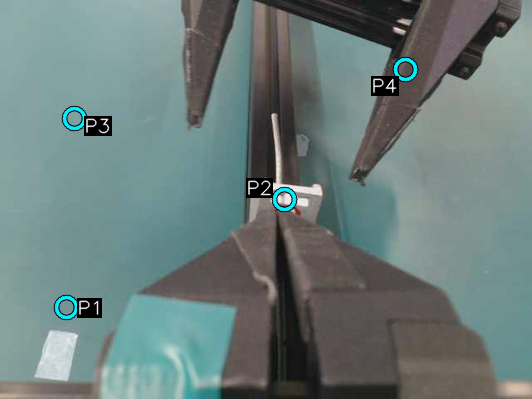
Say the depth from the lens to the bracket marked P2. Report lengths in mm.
178 mm
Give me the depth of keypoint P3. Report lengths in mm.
269 mm
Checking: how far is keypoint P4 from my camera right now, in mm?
166 mm
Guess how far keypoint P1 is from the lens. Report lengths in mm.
197 mm
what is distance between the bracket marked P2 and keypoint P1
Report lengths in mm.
90 mm
